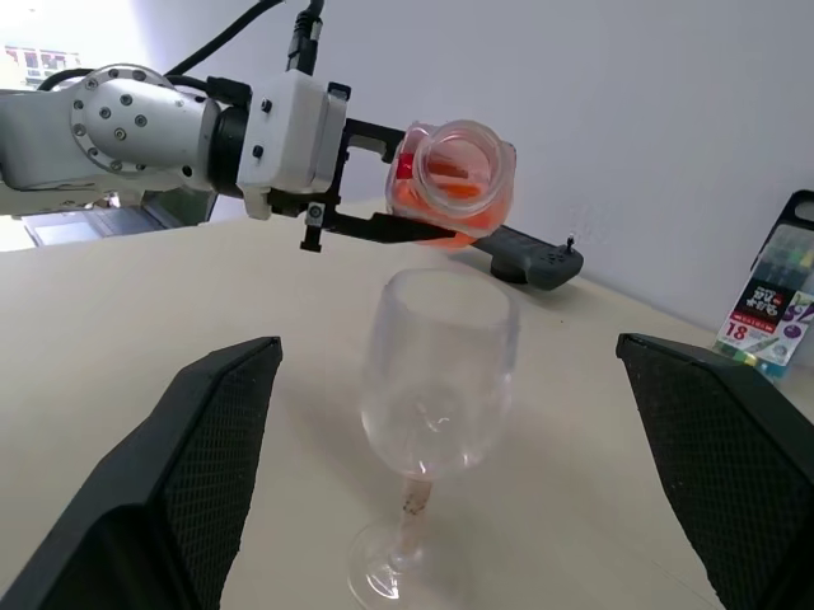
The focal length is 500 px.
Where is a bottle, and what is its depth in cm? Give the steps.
Position in the image: (450, 178)
Opposite edges: (388, 176), (512, 189)
Size in pixels = √((512 - 388)² + (189 - 176)²) = 125 px
True size ≈ 6.0 cm
Distance = focal length × true size / size in pixels = 500 × 6.0 / 125 = 24.0 cm
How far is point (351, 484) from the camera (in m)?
0.32
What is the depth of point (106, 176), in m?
0.25
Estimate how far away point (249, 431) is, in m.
0.08
